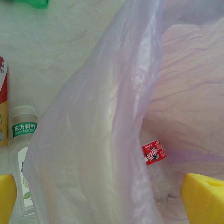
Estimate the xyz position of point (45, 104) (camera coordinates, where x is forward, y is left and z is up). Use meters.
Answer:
(0.348, 0.123, 0.014)

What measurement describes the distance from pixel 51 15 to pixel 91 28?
0.092m

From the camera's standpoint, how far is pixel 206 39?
19.8 cm

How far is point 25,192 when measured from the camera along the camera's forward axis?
0.290 m

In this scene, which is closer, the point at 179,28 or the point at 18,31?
the point at 179,28

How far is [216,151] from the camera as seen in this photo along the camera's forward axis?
0.995ft

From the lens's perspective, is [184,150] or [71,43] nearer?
[184,150]

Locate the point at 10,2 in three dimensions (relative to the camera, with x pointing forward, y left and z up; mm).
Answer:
(380, 210, 227)

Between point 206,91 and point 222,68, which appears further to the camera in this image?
point 206,91

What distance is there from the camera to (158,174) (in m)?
0.338

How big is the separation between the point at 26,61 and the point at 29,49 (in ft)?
0.098

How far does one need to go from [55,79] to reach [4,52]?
0.106 meters

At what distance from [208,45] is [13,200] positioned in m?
0.217

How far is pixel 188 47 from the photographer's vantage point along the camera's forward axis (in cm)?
20.9

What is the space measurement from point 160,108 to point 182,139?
0.239 feet

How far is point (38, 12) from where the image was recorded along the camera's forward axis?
400 mm

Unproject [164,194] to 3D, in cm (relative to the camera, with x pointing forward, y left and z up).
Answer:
(33.4, -8.8, -14.0)

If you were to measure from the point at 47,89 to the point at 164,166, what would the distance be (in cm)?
25.7

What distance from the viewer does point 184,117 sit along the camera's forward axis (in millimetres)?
321

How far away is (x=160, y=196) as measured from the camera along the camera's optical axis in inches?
13.06

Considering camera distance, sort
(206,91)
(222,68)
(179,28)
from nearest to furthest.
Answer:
1. (179,28)
2. (222,68)
3. (206,91)

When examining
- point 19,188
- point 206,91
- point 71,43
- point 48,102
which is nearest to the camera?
point 206,91

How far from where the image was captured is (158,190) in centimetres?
33.3
